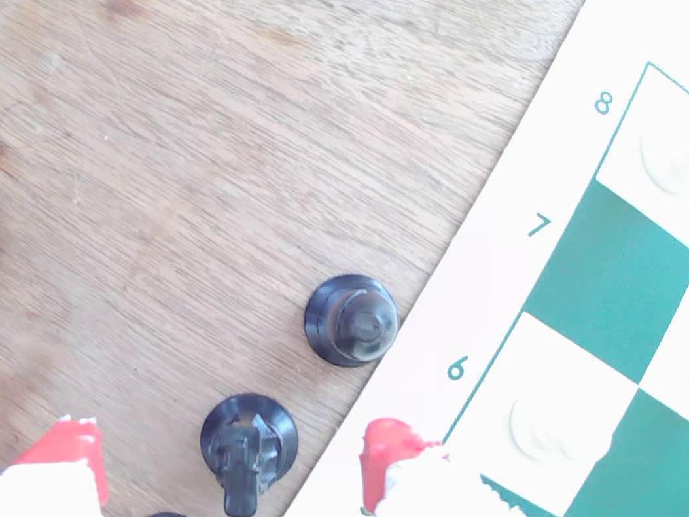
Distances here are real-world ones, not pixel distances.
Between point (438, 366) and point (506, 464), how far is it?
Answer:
around 0.029 m
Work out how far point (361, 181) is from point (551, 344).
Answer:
around 0.058 m
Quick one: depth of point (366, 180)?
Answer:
around 0.183 m
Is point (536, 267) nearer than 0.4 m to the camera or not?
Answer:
yes
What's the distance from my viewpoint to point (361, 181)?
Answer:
around 0.183 m
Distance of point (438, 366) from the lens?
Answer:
around 0.181 m
